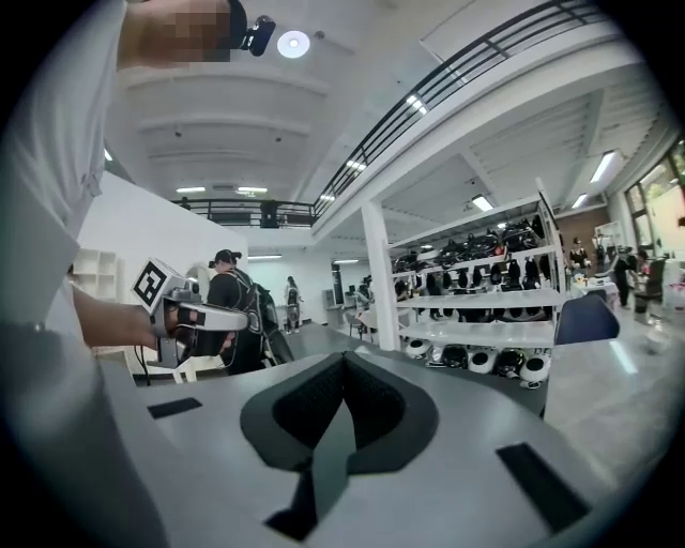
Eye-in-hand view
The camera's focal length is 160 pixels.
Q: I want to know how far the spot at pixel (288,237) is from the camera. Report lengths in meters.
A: I'd say 4.349 m.
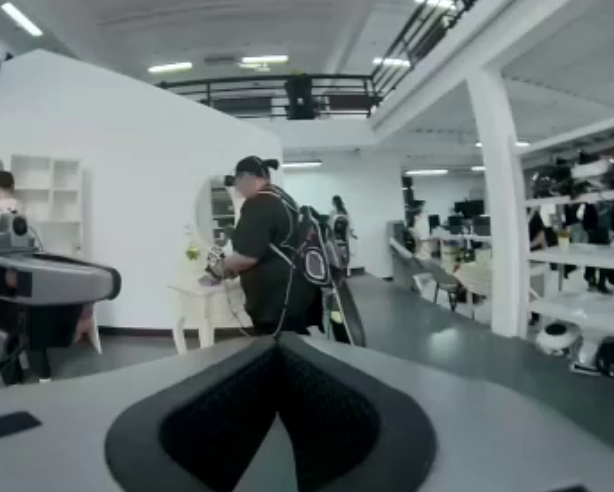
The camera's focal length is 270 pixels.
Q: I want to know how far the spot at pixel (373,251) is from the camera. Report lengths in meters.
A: I'd say 5.317 m.
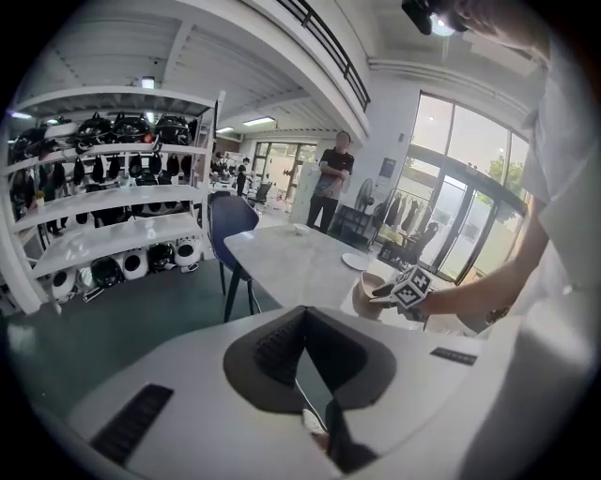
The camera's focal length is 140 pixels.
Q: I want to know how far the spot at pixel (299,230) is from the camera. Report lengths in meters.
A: I'd say 0.877 m.
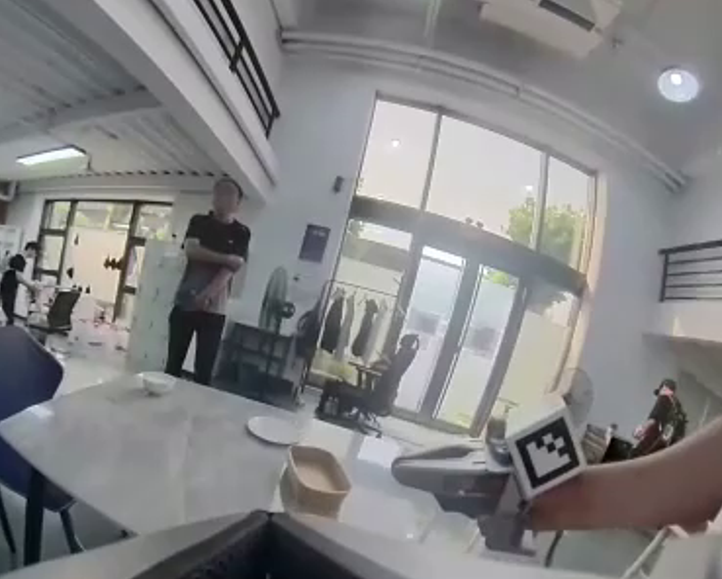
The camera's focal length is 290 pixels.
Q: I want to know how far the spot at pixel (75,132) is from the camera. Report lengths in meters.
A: I'd say 2.332 m.
